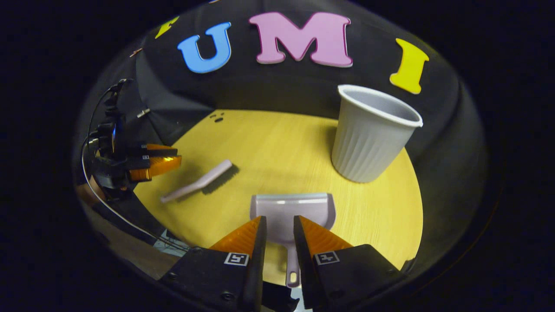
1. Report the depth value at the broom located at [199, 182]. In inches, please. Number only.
13.3
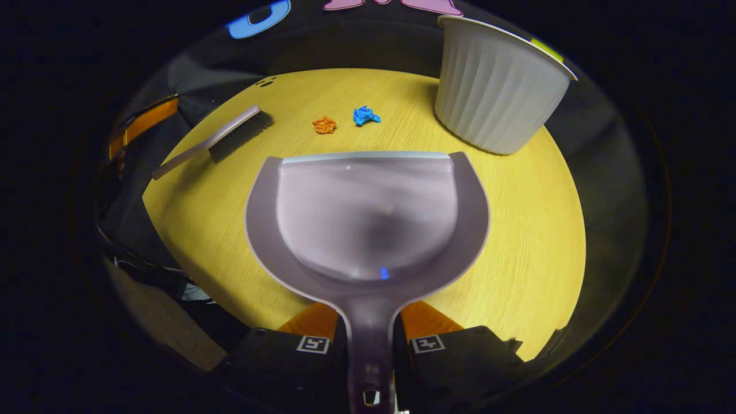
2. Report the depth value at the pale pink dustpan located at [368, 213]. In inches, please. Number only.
6.9
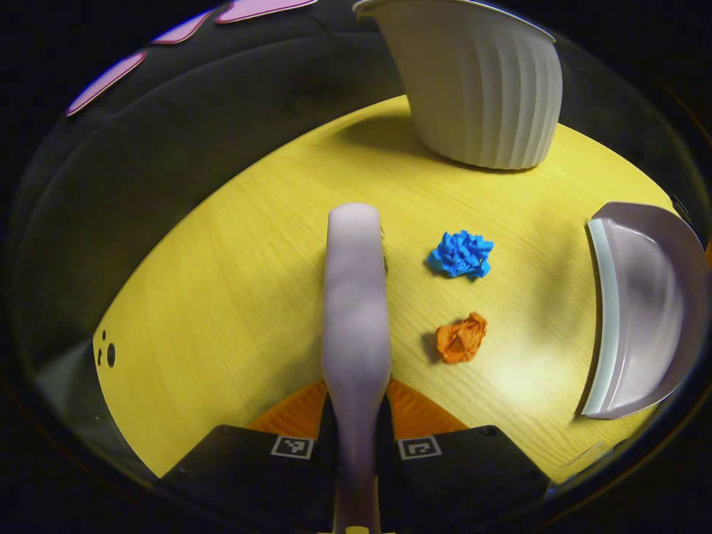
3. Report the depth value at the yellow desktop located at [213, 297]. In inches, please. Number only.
9.4
